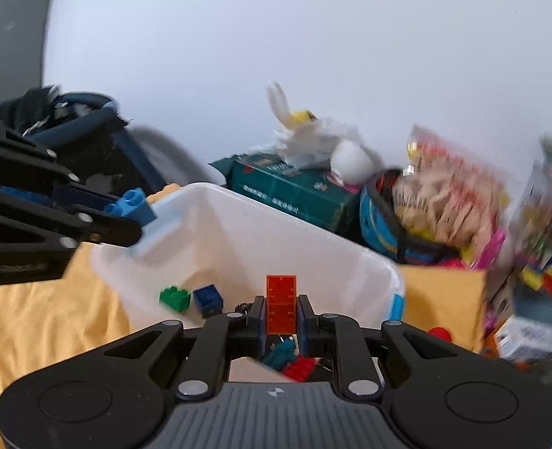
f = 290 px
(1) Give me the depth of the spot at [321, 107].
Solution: around 64.2 cm
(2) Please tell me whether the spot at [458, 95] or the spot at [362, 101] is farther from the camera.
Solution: the spot at [362, 101]
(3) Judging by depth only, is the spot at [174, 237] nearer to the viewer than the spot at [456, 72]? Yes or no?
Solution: yes
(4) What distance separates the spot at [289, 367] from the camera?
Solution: around 29.0 cm
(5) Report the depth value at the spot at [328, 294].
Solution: around 32.5 cm
